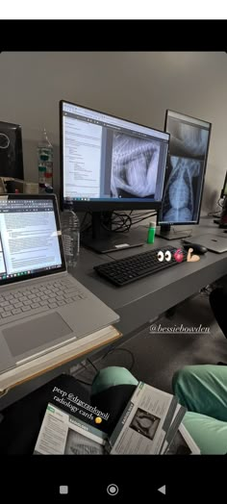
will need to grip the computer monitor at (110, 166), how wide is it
Around 51.1 centimeters
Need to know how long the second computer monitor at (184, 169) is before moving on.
Around 59.2 centimeters
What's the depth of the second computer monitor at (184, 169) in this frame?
Around 129.8 centimeters
